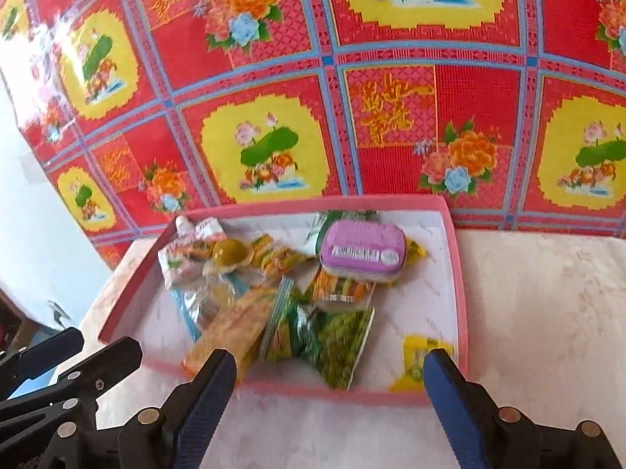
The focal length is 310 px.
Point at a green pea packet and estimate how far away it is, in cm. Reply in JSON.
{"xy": [329, 341], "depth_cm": 17.6}
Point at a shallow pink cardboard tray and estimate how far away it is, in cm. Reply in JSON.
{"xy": [426, 300], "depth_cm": 21.6}
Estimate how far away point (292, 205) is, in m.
0.287
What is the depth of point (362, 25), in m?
0.160
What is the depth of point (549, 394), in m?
0.149
